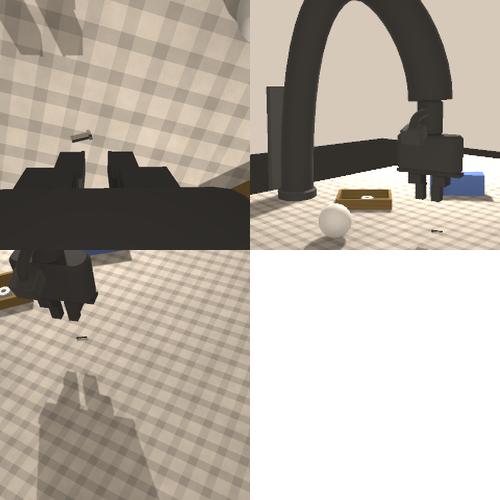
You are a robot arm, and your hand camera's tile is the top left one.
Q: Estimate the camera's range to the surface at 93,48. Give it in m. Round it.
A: about 0.15 m
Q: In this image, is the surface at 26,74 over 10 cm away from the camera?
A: yes
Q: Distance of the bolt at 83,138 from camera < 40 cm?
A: yes
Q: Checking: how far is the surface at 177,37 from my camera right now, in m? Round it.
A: about 0.16 m
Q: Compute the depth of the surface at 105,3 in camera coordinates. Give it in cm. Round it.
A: about 14 cm
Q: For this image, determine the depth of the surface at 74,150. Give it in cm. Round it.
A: about 18 cm
